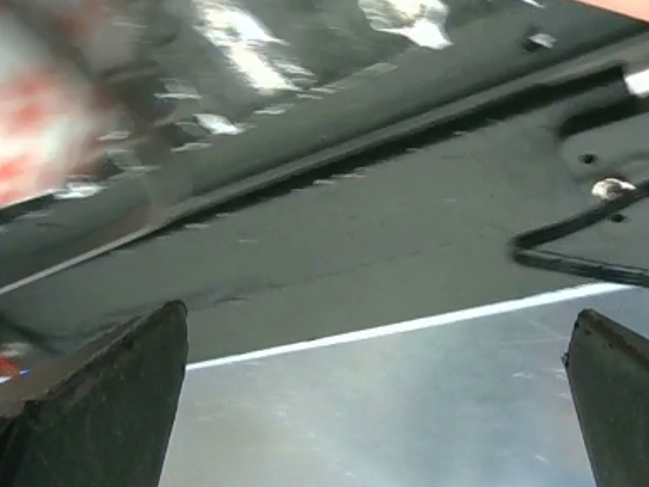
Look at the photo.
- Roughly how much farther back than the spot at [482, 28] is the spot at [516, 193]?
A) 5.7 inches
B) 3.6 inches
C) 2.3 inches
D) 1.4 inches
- C)
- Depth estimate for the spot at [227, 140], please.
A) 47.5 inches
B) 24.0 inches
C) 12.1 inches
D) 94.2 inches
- C)
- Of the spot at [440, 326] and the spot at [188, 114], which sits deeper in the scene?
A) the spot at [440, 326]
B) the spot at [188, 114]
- A)
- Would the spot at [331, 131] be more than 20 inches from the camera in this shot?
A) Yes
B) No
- B)
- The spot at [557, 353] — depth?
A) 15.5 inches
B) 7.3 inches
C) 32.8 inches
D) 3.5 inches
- A)
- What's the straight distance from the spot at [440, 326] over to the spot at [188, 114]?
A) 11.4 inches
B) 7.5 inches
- B)
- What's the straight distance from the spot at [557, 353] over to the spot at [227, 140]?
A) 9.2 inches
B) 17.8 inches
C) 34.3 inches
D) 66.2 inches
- A)
